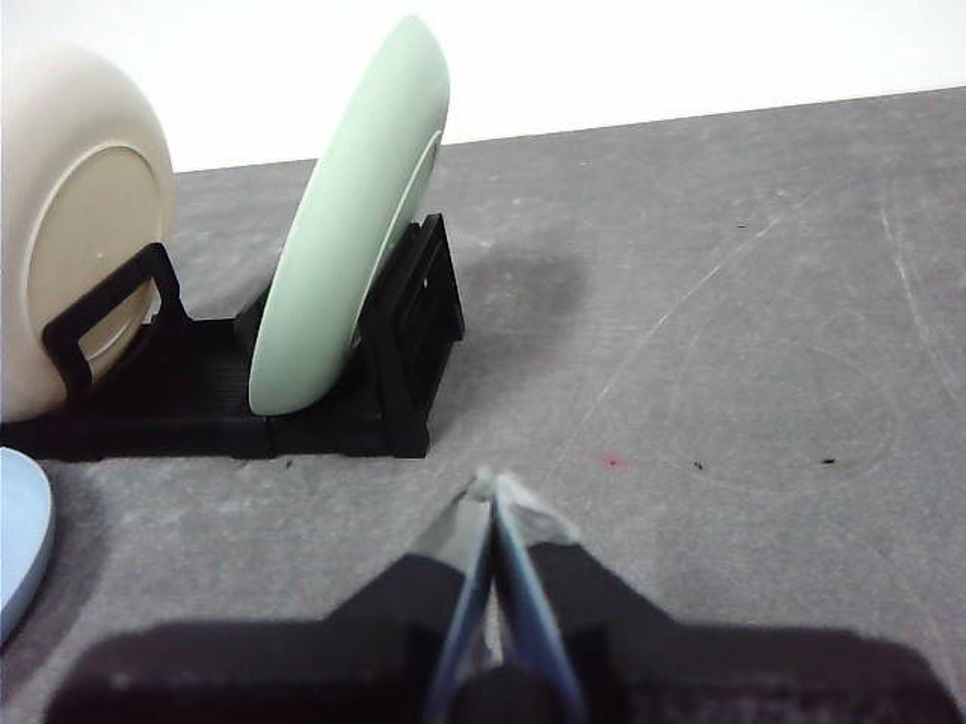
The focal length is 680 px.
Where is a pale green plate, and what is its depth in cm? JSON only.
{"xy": [367, 184], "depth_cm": 24.5}
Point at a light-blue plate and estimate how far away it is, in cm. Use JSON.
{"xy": [24, 489], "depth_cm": 32.0}
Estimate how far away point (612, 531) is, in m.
0.27
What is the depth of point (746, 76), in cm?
68.2
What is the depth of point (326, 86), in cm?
75.0
